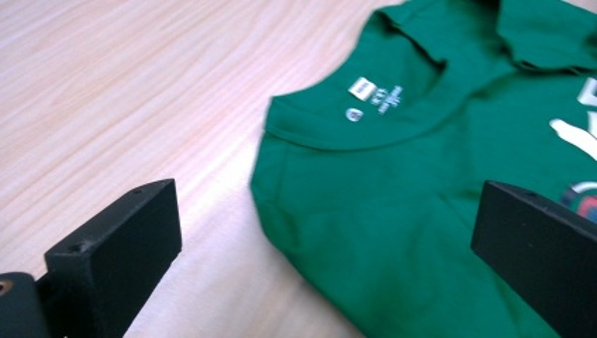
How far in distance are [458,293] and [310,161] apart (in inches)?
3.81

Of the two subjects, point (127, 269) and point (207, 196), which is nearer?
point (127, 269)

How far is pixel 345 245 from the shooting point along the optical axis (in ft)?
0.485

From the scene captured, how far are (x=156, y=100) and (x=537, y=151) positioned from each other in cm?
24.0

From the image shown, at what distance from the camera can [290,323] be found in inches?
5.31

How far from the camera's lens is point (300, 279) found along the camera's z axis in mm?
144

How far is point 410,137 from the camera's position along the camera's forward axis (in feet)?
0.596

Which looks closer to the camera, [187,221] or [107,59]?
[187,221]

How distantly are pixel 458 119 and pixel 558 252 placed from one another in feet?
0.462

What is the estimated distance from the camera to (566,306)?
0.206 feet

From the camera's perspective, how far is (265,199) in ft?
0.530

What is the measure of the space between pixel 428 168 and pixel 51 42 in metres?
0.303

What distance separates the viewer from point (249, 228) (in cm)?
15.8

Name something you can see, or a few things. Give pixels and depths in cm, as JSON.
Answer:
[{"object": "neck label", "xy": [362, 89], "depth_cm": 20.3}]

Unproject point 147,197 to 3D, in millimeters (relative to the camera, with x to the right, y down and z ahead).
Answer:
(-36, 7, 72)

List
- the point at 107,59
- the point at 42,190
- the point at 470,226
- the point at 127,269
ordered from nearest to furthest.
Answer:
the point at 127,269
the point at 470,226
the point at 42,190
the point at 107,59

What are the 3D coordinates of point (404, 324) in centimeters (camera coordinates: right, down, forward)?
(4.6, 6.7, 13.1)

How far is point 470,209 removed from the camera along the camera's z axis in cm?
15.8
